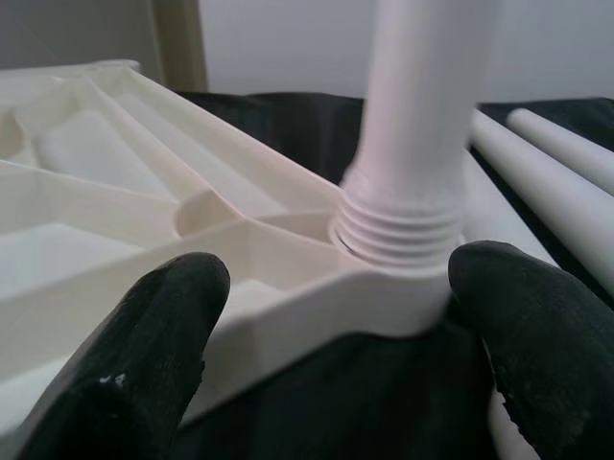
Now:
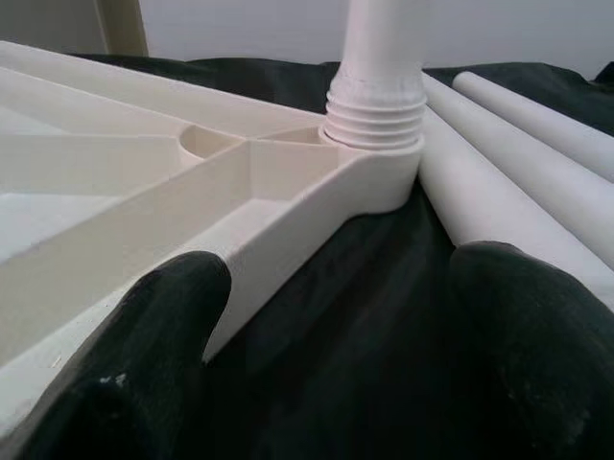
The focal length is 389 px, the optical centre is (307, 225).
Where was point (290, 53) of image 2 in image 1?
[340, 81]
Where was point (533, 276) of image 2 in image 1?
on the gripper
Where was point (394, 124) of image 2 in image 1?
moved
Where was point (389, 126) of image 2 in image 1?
moved
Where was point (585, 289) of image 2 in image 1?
on the gripper
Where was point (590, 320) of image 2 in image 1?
on the gripper
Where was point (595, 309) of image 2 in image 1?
on the gripper
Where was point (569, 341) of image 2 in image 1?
on the gripper
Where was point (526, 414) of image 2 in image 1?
on the gripper
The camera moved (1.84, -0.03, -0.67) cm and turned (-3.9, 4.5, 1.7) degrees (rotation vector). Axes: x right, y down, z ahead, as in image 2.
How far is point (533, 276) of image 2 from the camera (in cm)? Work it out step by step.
Match in image 1: it moves with the camera, so can't triangulate
Estimated depth ≈ 7.3 cm
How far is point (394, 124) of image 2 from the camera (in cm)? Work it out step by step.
Match in image 1: it moved, so can't triangulate
Estimated depth ≈ 16.2 cm
